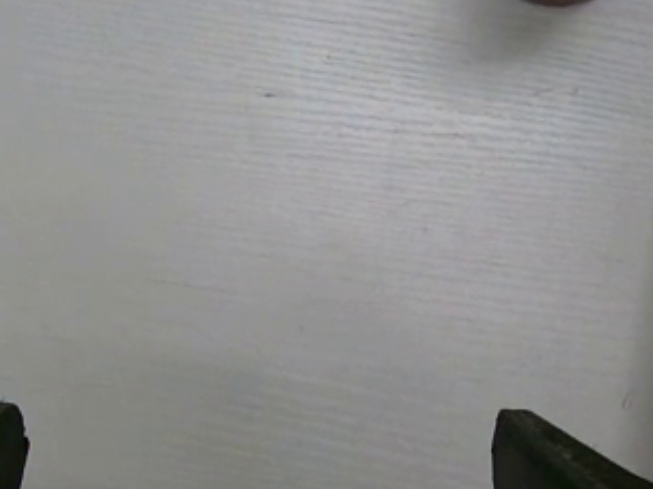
Check whether the distance from the camera to the point at (110, 31) exceeds 0.6 metres. Yes or no? -> no
Check whether the distance from the camera to the point at (638, 436) exceeds 0.7 metres. Yes or no? -> no
Check whether the distance from the camera to the point at (225, 70) exceeds 0.2 metres. Yes or no? -> yes
Check whether the distance from the camera to the point at (526, 427) exceeds 0.1 metres. Yes or no? -> yes
Check whether the distance from the camera to the point at (354, 334) exceeds 0.16 metres. Yes or no? -> yes
